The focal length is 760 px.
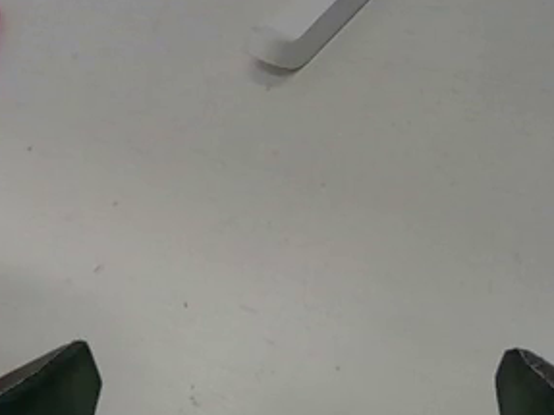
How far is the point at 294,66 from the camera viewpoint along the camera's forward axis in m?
0.474

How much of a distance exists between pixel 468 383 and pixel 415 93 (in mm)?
179

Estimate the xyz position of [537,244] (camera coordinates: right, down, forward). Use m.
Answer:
(0.125, 0.018, 0.356)

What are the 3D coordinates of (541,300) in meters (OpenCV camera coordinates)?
(0.122, 0.043, 0.339)

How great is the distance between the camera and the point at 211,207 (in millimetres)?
440

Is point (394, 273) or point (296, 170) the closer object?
point (394, 273)

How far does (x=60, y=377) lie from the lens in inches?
5.23

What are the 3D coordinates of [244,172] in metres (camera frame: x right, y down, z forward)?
(-0.018, -0.019, 0.447)

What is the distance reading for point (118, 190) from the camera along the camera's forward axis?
47.4 cm

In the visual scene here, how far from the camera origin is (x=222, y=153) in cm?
46.2

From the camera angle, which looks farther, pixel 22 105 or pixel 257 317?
pixel 22 105

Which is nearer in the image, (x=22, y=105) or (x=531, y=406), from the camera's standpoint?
(x=531, y=406)

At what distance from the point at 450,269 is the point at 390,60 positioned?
15.0cm

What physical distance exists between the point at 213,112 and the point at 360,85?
0.094m

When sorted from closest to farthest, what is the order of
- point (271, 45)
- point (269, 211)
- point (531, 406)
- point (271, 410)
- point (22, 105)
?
point (531, 406), point (271, 410), point (269, 211), point (271, 45), point (22, 105)

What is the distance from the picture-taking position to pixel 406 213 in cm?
39.2

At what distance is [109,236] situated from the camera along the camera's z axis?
455 mm

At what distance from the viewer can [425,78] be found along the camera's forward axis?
17.31 inches

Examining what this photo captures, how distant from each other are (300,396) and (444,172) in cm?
14.0

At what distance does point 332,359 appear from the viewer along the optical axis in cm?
35.9

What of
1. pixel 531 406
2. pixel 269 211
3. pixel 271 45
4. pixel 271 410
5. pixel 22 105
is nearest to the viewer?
pixel 531 406

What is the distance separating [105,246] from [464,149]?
0.699 ft

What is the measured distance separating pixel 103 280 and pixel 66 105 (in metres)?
0.157
